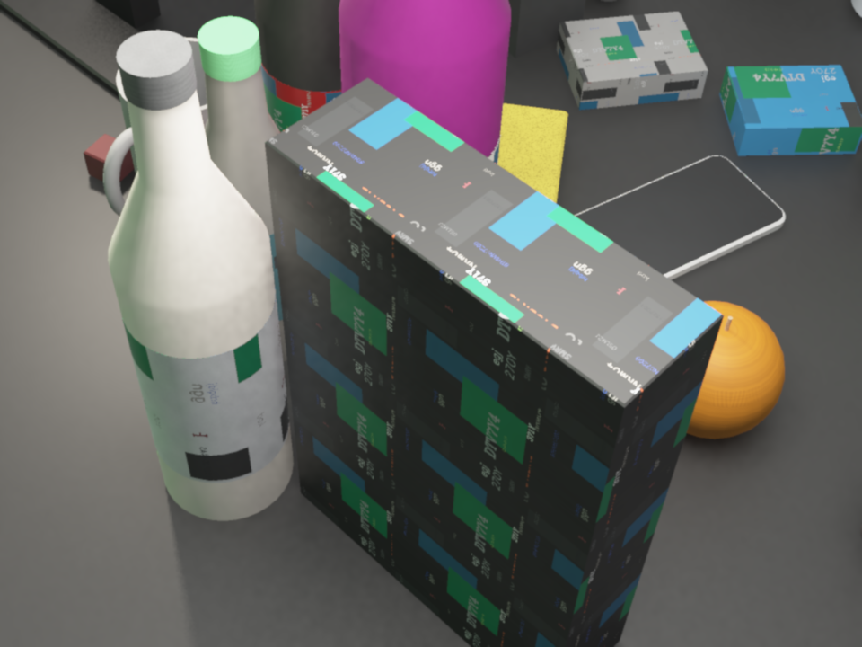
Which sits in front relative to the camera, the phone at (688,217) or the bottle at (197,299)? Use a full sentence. Looking at the phone at (688,217) and the bottle at (197,299), the camera sits closer to the bottle.
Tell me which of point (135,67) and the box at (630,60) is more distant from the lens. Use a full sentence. Comparing how far point (135,67) and the box at (630,60) are from the camera, the farther is the box at (630,60).
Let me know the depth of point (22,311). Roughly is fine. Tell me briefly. From the lens, point (22,311) is about 806 mm away.
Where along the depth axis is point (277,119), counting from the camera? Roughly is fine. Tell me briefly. The z-distance from the camera to point (277,119) is 753 mm.
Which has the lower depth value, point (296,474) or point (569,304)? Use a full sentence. Of the two, point (296,474) and point (569,304), the one nearest the camera is point (569,304).
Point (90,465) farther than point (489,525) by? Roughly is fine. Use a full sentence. The depth gap between point (489,525) and the farther point (90,465) is 168 mm.
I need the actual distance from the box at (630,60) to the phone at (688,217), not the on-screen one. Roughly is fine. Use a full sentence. The estimated distance from the phone at (688,217) to the box at (630,60) is 148 mm.
